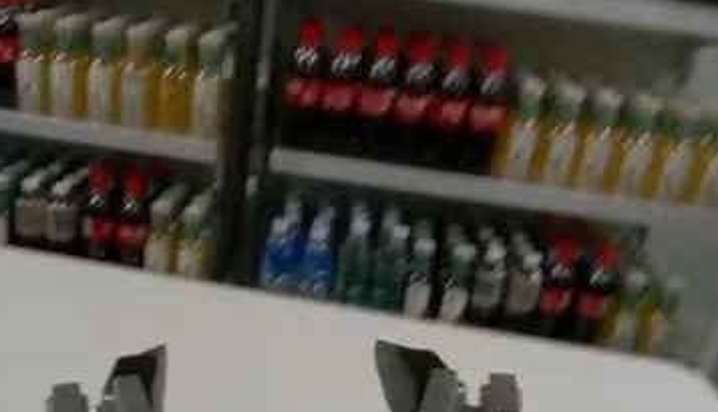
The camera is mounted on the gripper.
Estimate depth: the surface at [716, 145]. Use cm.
It's about 134.1 cm away.

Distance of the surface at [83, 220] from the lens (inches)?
Its depth is about 53.8 in.

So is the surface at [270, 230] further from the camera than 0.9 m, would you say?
Yes.

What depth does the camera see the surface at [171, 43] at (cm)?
I'd estimate 130.6 cm.

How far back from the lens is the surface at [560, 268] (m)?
1.380 m or so.

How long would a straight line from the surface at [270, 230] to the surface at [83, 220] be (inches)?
Looks like 15.8 in.

